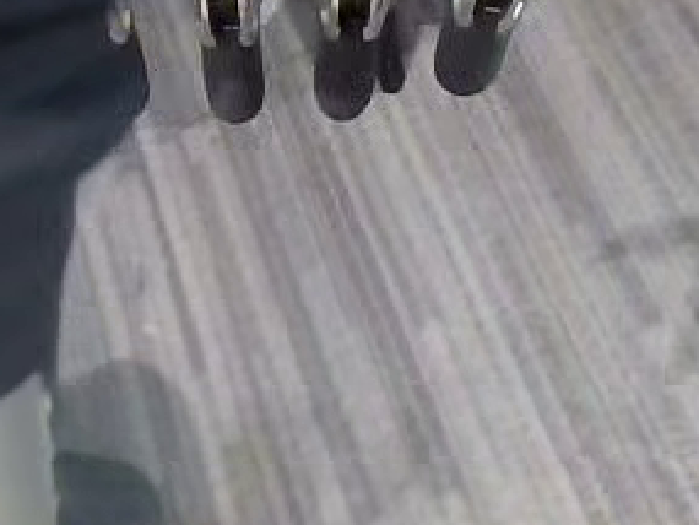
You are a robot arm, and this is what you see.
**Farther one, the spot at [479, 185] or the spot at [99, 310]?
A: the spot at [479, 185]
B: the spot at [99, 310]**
B

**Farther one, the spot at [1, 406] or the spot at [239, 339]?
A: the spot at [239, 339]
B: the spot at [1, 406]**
A

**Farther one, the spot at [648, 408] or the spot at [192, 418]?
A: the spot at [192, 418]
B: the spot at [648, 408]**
A

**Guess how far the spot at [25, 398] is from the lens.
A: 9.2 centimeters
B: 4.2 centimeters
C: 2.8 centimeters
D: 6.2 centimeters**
D

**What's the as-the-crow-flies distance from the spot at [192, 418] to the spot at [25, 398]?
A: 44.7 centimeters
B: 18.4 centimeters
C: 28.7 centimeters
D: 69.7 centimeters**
D

